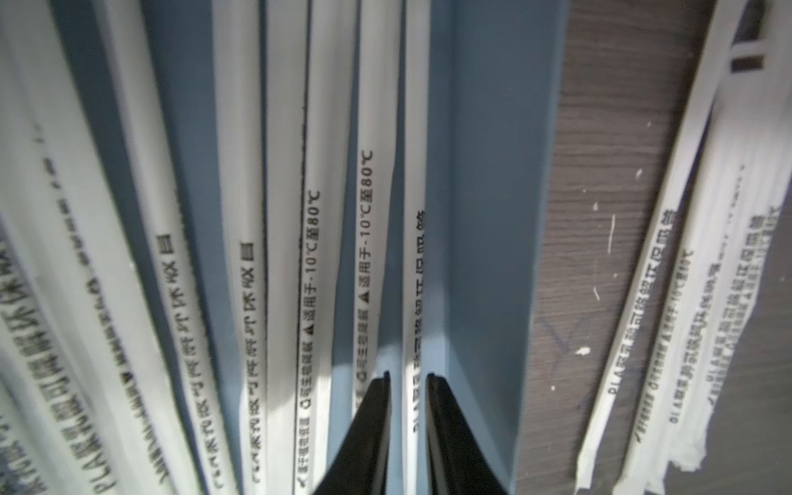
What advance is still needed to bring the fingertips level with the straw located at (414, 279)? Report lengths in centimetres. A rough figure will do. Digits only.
2
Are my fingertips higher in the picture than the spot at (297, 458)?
Yes
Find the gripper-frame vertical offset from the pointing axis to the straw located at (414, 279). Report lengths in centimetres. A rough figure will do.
up: 3
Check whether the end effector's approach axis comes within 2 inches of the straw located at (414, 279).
Yes
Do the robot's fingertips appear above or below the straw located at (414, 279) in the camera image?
Below
